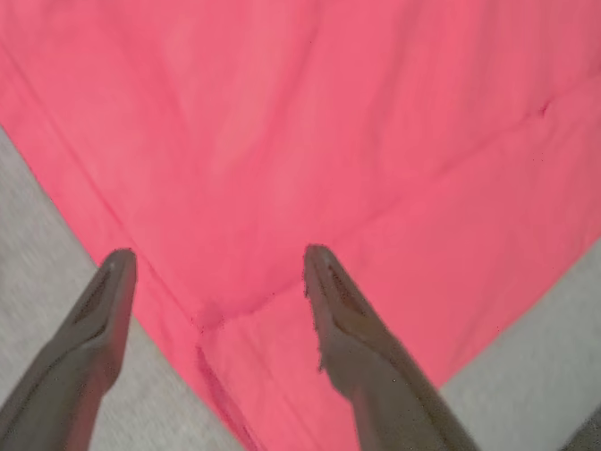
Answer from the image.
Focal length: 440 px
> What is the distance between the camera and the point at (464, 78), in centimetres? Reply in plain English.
The camera is separated from the point at (464, 78) by 22.9 centimetres.
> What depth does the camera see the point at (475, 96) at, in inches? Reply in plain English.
The point at (475, 96) has a depth from the camera of 9.1 inches.
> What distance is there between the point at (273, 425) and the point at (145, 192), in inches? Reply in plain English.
The point at (145, 192) lies at a distance from the point at (273, 425) of about 4.1 inches.
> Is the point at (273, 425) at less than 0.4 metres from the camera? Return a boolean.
true
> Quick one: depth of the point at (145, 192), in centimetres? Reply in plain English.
The point at (145, 192) sits 16.1 centimetres from the camera.
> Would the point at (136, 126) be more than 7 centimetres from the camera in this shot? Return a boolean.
true
